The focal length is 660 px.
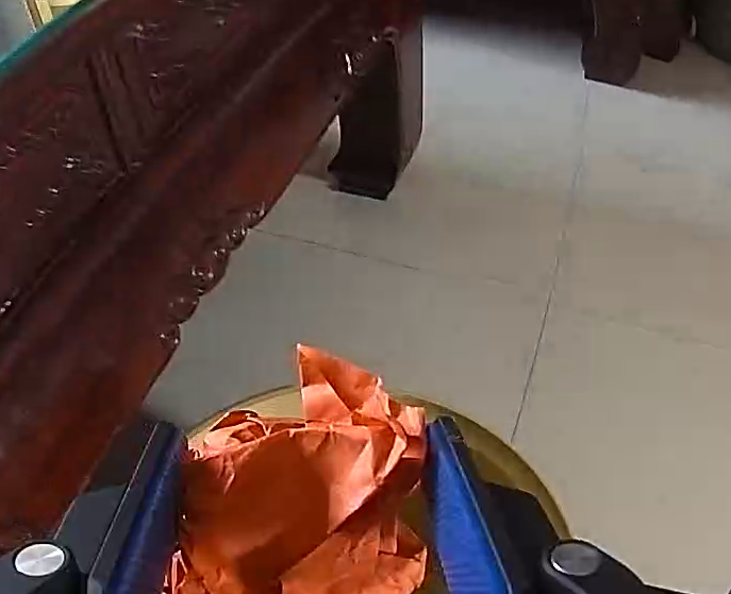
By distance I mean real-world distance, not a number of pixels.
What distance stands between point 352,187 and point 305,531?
2.780ft

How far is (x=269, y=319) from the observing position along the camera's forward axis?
80.7 centimetres

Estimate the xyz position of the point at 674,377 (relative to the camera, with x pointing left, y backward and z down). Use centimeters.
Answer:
(-37.7, -72.9, 9.9)

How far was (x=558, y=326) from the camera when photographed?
0.783 meters

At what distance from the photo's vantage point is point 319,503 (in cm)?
11.4

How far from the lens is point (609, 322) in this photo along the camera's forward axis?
783 mm

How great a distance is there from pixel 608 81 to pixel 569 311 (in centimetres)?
55.0

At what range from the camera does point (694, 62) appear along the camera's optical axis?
1164 mm

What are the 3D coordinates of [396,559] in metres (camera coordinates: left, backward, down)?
(-0.007, -0.117, 0.050)

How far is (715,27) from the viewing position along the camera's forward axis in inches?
43.31

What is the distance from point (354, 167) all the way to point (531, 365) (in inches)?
14.68

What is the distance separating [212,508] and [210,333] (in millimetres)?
706

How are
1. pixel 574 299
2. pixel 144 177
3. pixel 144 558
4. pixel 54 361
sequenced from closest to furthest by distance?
1. pixel 144 558
2. pixel 54 361
3. pixel 144 177
4. pixel 574 299

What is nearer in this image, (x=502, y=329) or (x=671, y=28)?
(x=502, y=329)

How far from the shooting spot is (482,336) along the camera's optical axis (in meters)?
0.779

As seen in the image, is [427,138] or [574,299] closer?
[574,299]

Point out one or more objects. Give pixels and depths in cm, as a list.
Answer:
- orange paper [301, 539]: 11.3 cm

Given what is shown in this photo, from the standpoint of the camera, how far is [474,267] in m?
0.849
